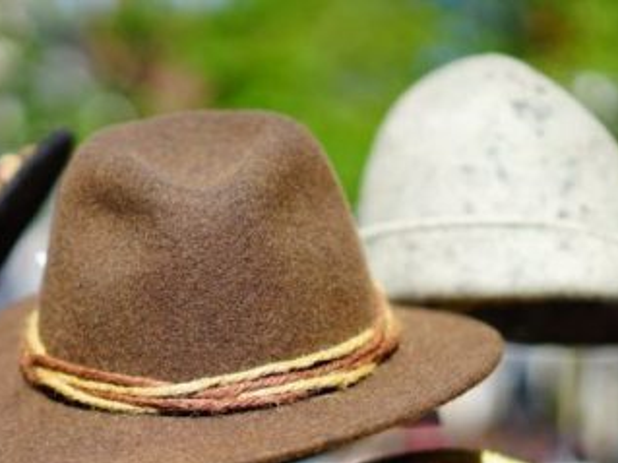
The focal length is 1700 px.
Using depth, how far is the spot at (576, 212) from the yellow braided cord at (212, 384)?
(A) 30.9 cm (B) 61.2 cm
A
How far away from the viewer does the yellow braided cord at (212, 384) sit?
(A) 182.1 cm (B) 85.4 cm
B
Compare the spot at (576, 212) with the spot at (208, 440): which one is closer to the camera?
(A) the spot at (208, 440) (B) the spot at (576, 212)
A
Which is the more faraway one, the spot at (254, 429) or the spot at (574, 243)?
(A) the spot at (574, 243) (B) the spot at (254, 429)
A
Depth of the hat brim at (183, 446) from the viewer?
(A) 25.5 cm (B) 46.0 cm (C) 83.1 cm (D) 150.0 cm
C
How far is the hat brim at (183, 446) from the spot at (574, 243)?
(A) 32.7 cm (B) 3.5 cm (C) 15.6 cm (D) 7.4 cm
A
